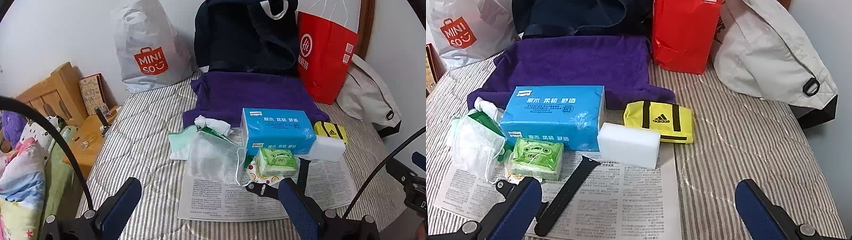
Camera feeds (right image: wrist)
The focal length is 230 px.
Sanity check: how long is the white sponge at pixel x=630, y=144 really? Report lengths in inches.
3.3 in
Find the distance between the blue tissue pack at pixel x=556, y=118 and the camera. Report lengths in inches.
12.0 in
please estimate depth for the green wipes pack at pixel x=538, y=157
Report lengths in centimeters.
28.8 cm
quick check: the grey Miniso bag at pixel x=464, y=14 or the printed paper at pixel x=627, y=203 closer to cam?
the printed paper
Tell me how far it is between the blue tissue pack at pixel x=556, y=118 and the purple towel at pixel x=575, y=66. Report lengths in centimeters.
21.1 cm
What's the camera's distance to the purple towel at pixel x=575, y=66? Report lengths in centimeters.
48.2 cm
